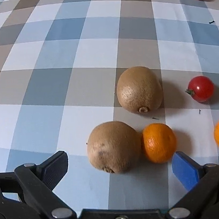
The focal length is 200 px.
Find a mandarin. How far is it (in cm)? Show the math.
Location: (159, 142)
Opposite edges: (158, 123), (162, 163)
Apparent size = sqrt((162 - 158)^2 + (163 - 123)^2) = 40 px
True size ≈ 4.2 cm
Depth = focal length * true size / apparent size = 200 * 4.2 / 40 = 21.0 cm
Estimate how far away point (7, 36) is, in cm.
32.4
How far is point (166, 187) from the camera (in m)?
0.198
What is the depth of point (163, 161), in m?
0.196
